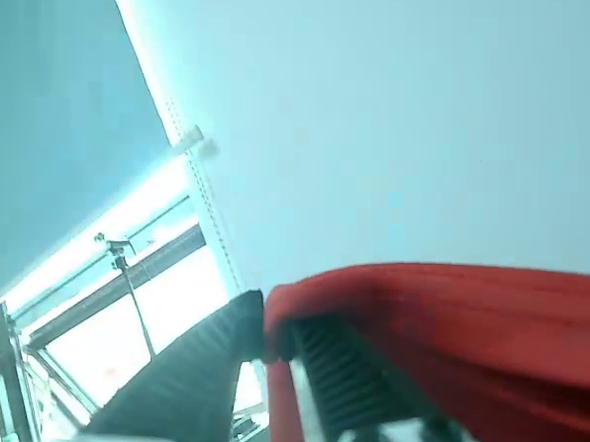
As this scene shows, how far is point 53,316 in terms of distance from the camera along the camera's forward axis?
1262 millimetres

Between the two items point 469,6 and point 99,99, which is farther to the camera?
point 99,99

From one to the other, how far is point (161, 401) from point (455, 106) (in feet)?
2.118

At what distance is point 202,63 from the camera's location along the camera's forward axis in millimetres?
817

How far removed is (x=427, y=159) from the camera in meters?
0.655

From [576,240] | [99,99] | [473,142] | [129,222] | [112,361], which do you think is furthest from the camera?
[112,361]

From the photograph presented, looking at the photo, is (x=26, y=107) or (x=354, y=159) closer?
(x=354, y=159)

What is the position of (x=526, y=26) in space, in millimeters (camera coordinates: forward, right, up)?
(613, 314, 265)

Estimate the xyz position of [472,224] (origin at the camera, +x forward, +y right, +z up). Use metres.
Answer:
(0.620, 0.245, -0.006)

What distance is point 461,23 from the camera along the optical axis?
64.6 centimetres

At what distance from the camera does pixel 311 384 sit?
94 millimetres

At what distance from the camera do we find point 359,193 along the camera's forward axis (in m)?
0.691

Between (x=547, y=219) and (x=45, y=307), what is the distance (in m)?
1.269

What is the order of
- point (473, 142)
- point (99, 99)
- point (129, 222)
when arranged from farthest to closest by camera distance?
1. point (129, 222)
2. point (99, 99)
3. point (473, 142)

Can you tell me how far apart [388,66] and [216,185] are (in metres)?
0.347

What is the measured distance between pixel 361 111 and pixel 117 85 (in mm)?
539

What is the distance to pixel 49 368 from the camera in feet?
4.271

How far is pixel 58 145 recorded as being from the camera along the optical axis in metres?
0.998

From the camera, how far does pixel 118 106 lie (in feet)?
3.053

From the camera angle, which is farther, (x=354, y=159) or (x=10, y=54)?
(x=10, y=54)

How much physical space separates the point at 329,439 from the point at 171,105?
834 mm

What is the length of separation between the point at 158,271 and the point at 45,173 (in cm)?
34.5

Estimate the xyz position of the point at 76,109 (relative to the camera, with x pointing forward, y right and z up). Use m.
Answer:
(0.977, -0.476, 0.244)
